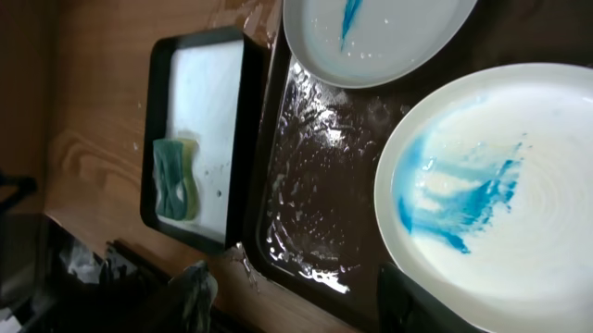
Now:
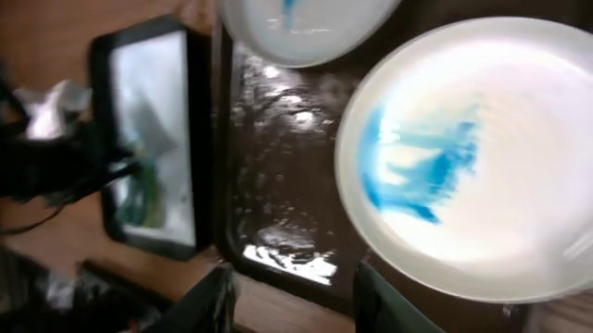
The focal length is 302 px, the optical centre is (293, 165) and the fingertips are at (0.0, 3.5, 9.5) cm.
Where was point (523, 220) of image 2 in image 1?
[558, 263]
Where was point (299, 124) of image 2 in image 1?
[341, 140]
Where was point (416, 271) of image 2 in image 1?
[441, 296]
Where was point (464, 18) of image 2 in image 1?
[520, 62]
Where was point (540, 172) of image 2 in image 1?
[581, 218]
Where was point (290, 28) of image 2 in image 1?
[345, 50]
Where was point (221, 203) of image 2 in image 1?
[257, 204]
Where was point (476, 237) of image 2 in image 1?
[507, 273]
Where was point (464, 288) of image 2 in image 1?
[490, 322]
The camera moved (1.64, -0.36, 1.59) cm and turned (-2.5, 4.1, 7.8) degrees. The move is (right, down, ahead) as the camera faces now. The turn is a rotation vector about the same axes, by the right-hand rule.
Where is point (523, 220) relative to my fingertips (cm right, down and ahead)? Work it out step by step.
Match in image 1: (558, 263)
Lens distortion: small
Corrected for the turn = (558, 263) rotated by (2.5, -4.1, -7.8) degrees = (529, 211)
Disparity in y = 211 − 220 = -9 px, too small to triangulate
Estimated depth ≈ 20.8 cm
Right of the camera ≈ 16.0 cm
Down from the camera ≈ 3.9 cm
From the fingertips = (right, down, depth) − fingertips = (16.0, 3.9, 20.8) − (0.0, 3.5, 9.5) = (16.0, 0.4, 11.3) cm
Between the fingers? no
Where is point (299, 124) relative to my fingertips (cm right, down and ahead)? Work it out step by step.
Match in image 1: (341, 140)
Lens distortion: small
Corrected for the turn = (341, 140) rotated by (2.5, -4.1, -7.8) degrees = (315, 122)
Disparity in x = 315 − 299 = 16 px
Pixels from centre = 315 − 293 = 22 px
Depth = (focal length × move right − pixels from centre × move ahead) / disparity = (302 × 1.64 − 22 × 1.59) / 16 = (495.28 − 34.98) / 16 = 460.3 / 16 = 28.8 cm
Right of the camera = (x − centre x) × depth / focal length = (299 − 293) × 28.8 / 302 = 0.6 cm
Down from the camera = (y − centre y) × depth / focal length = (124 − 165) × 28.8 / 302 = -3.9 cm
From the fingertips = (right, down, depth) − fingertips = (0.6, -3.9, 28.8) − (0.0, 3.5, 9.5) = (0.6, -7.4, 19.3) cm
Between the fingers? no
